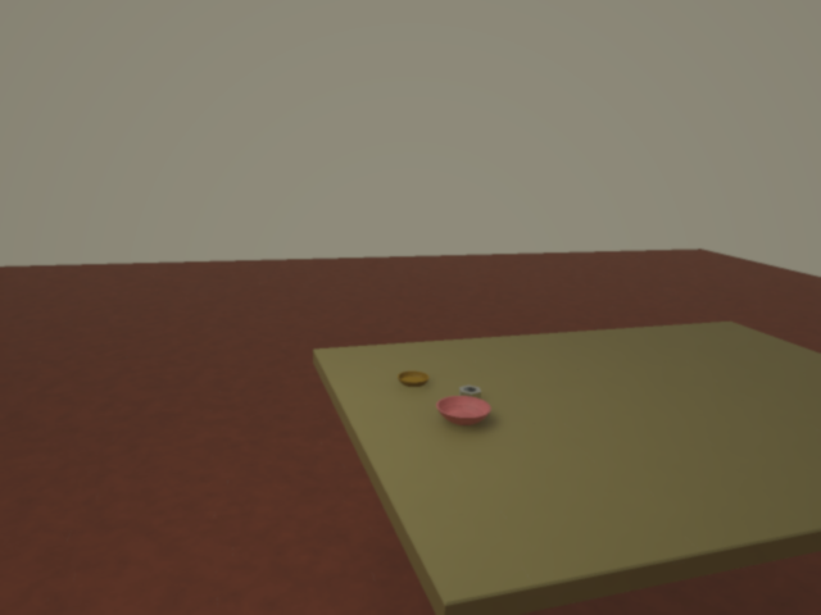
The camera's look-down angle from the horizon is 15 degrees.
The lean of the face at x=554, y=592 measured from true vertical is 0 degrees.
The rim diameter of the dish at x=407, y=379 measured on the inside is 50 millimetres.
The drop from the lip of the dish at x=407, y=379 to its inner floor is 8 millimetres.
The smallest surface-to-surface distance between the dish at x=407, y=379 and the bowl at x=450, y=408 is 95 millimetres.
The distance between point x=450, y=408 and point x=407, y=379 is 142 millimetres.
